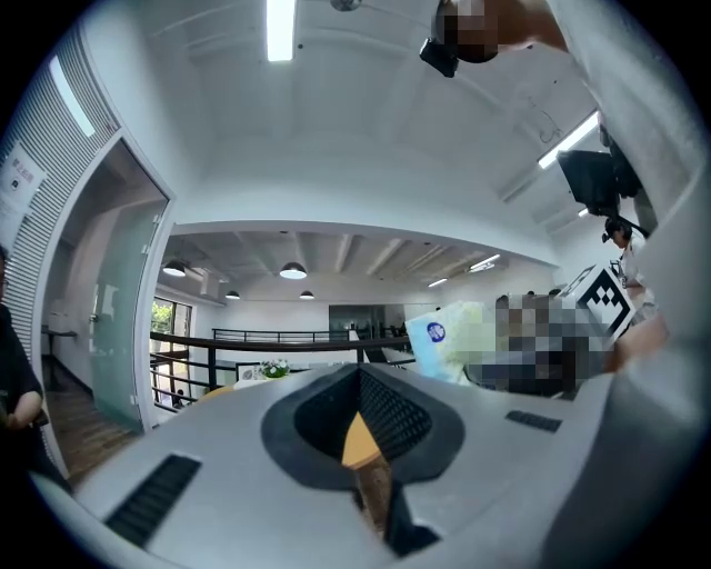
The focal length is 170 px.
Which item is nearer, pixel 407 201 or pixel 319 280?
pixel 407 201

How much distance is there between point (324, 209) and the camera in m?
1.52

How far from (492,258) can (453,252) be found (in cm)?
124.5

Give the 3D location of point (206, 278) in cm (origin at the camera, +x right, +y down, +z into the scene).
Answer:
(-362.4, -10.5, 329.7)

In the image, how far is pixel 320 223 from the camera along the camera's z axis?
150.0 centimetres

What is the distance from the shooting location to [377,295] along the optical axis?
703.8 cm

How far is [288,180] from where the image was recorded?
154.6 cm

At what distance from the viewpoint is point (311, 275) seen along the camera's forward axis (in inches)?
260.33

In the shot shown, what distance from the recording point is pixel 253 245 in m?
3.98

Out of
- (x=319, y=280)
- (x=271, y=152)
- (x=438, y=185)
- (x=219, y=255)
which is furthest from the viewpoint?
(x=319, y=280)

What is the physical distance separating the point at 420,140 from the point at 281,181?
2.06 metres

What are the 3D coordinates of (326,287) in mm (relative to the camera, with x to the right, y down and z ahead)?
(-1174, 183, 6661)

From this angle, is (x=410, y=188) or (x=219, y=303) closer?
(x=410, y=188)

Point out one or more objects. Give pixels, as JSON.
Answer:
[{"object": "packet", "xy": [451, 340]}]

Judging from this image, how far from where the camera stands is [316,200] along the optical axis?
1.53 meters

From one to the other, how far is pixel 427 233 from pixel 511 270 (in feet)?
17.30

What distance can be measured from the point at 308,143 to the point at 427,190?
64.35 inches

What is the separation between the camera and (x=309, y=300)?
21.152 ft
